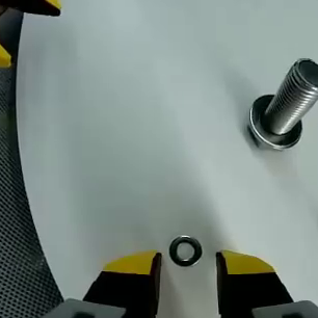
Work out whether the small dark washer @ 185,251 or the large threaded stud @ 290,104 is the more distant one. The small dark washer.
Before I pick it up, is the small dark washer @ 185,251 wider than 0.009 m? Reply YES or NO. YES
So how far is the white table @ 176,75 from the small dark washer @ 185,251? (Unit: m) I'd say 0.127 m.
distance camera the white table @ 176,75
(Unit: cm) Estimated at 16.2 cm.
